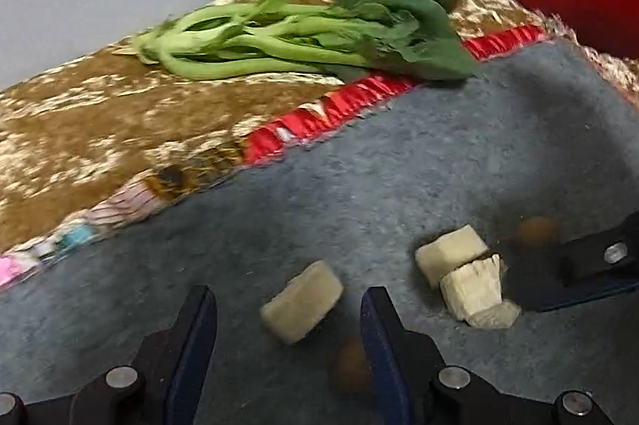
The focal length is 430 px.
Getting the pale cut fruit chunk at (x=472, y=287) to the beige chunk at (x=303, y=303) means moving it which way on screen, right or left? left
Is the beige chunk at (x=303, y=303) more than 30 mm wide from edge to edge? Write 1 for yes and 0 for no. 0
